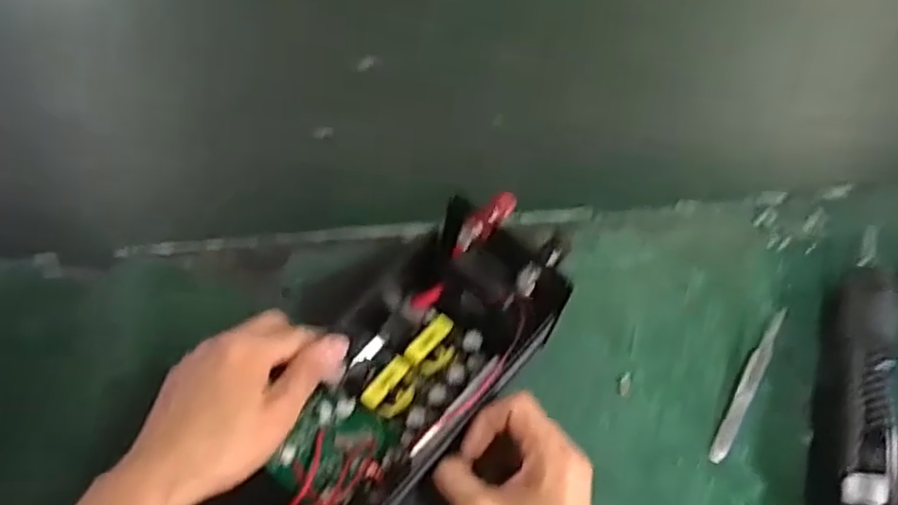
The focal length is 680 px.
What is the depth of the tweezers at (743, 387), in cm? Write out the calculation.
Opposite edges: (783, 308), (712, 462)
Physical span across the view ≈ 12.1 cm
Span in the image = √((783 - 712)² + (462 - 308)²) = 170 px
Depth = focal length × physical span / span in the image = 680 × 12.1 / 170 = 48.4 cm
